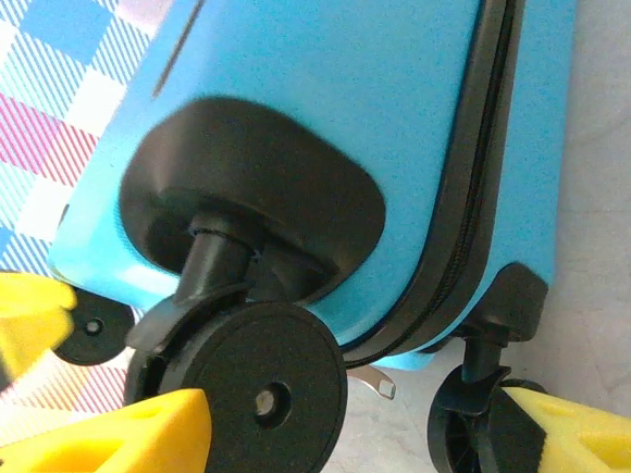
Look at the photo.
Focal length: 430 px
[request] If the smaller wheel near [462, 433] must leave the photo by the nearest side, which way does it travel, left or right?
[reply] right
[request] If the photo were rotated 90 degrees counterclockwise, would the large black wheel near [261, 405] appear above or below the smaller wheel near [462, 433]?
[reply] below
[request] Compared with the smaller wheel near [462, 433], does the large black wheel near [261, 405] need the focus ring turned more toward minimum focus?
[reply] yes
